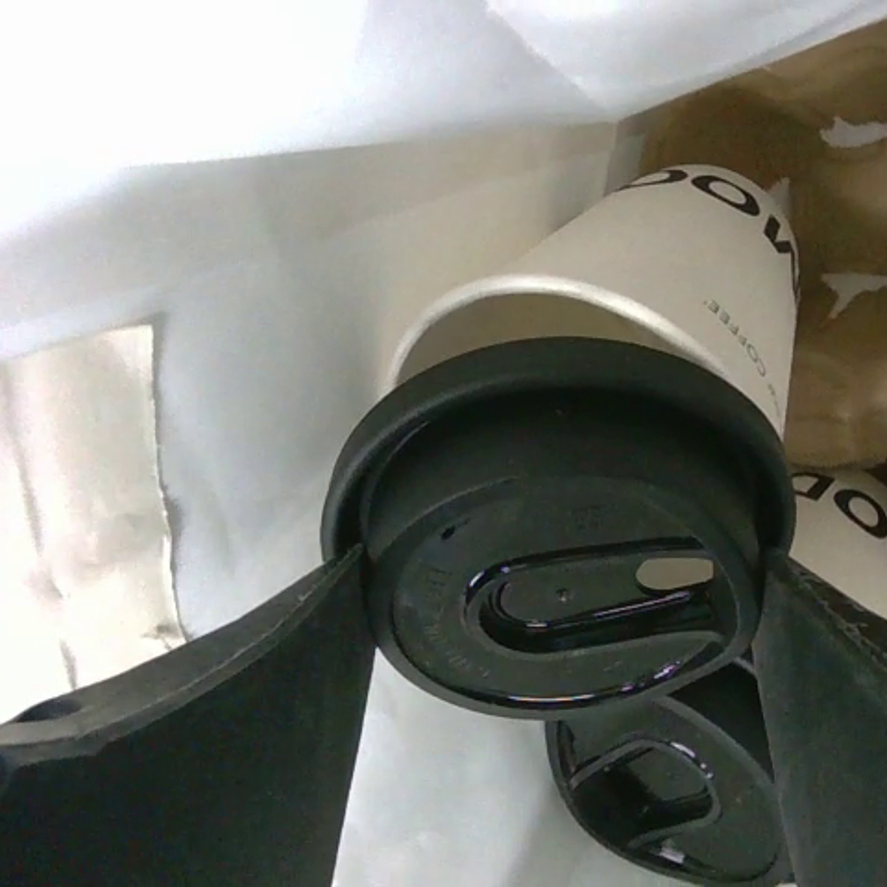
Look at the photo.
The round black plastic lid near (558, 498) is at a depth of 116 mm.
The width of the round black plastic lid near (558, 498) is 68 mm.
